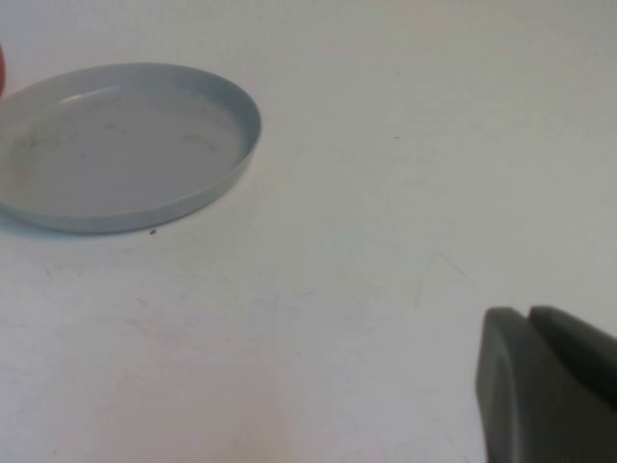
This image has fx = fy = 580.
The surface at x=441, y=18 or the grey-blue plate at x=115, y=144, farther from camera?
Answer:
the surface at x=441, y=18
In this photo, does the surface at x=540, y=195 lie less than 60 centimeters from the point the shot was taken from?
Answer:
Yes
distance from camera to the surface at x=503, y=46 (cm)?
Answer:
Its depth is about 54.1 centimeters.
Measure how far the grey-blue plate at x=115, y=144 and the surface at x=441, y=18 are from each other. (in cm)
Answer:
I'd say 36.0 centimeters.
Which is the closer of the two, the surface at x=36, y=107 or the surface at x=384, y=67?
Answer:
The surface at x=36, y=107 is closer to the camera.
The surface at x=369, y=167 is less than 20 centimeters from camera, true?
Answer:
No
Say how far the surface at x=503, y=46 is from the surface at x=384, y=67. (in cm)
Answer:
Close to 12.4 centimeters.
